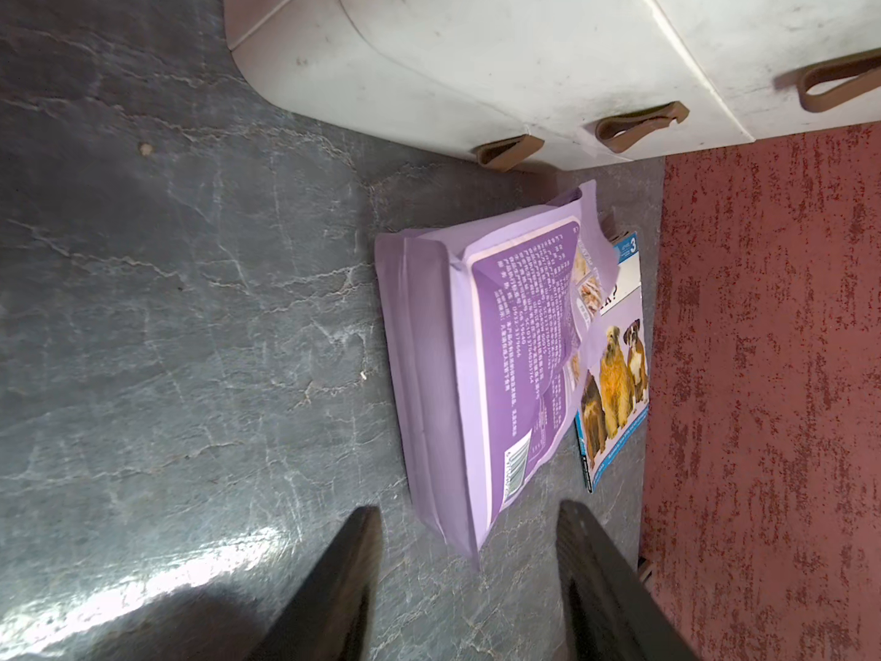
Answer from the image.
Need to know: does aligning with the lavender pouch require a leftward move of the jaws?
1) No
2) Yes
1
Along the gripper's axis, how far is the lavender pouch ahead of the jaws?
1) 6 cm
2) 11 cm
2
